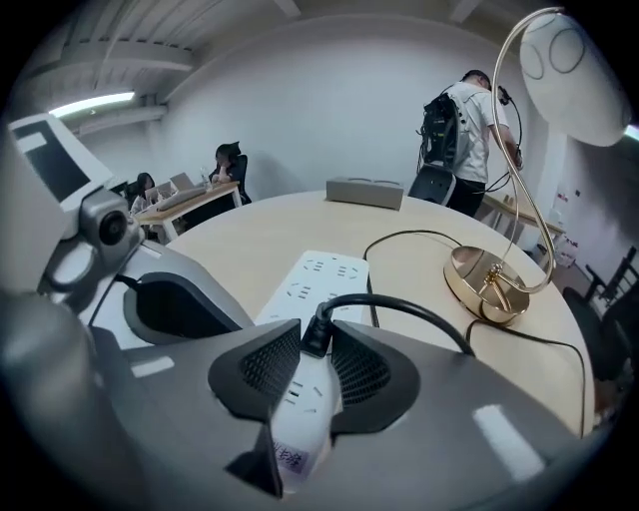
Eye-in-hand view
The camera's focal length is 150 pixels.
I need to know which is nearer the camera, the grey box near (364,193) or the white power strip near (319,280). the white power strip
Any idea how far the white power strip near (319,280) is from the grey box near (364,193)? 35.1 centimeters
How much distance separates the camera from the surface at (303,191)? 157.5 centimeters
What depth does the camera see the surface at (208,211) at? 102.3 centimeters
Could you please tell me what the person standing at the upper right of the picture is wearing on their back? The person is wearing a black backpack.
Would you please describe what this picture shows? A gripper is holding a white object with a black cord plugged into it over a round wooden table, with several people in the room behind.
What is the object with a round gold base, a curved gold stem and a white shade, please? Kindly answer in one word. Lamp
